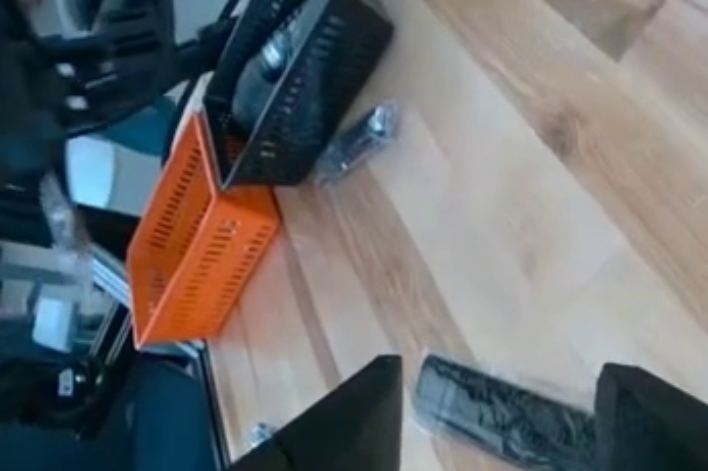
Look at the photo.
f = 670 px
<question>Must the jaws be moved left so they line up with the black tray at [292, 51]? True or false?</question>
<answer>true</answer>
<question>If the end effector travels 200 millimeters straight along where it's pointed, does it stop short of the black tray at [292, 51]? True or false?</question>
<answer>true</answer>
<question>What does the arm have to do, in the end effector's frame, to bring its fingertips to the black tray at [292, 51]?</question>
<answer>left by 105 millimeters, up by 38 millimeters and forward by 345 millimeters</answer>
